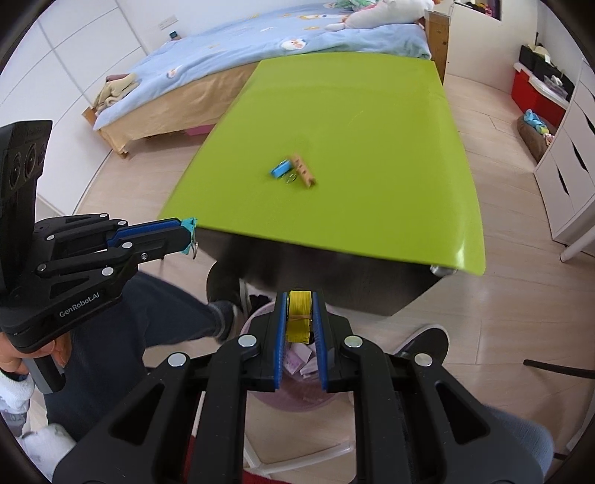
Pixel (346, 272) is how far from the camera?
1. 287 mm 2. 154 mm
1
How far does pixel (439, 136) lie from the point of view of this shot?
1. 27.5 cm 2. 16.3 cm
1
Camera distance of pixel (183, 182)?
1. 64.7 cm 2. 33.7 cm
2
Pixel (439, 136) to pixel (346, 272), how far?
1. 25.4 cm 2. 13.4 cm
1
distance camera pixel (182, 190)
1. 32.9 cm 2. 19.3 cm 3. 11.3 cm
1
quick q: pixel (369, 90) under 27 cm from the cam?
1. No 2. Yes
1
